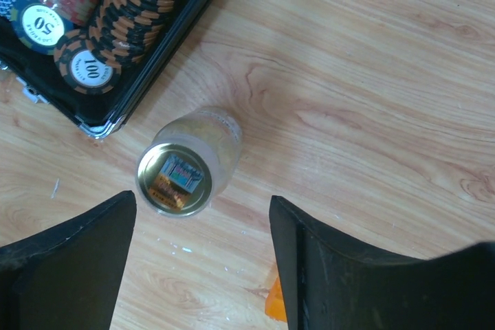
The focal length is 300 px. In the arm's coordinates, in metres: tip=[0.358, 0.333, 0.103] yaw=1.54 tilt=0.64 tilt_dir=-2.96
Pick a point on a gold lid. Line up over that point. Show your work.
Gold lid: at (174, 178)
Going straight down, the gripper lands at: (201, 198)
Gap right in the image: about -0.010 m
Gap up in the image: about 0.014 m
Image right, in the arm's axes = (cos(yaw), sin(yaw)) = (cos(1.54), sin(1.54)) = (0.031, 1.000)
Image up, in the arm's axes = (-sin(yaw), cos(yaw)) = (-1.000, 0.031)
Move = gap right * image right + gap up * image up = -0.010 * (0.031, 1.000) + 0.014 * (-1.000, 0.031) = (-0.014, -0.010) m
Goal = tip + move = (0.358, 0.333) + (-0.014, -0.010) = (0.344, 0.323) m
Length of the move = sqrt((-0.014)^2 + (-0.010)^2) = 0.017 m
Lined up already (within 0.02 m)? 0.017 < 0.02, so yes
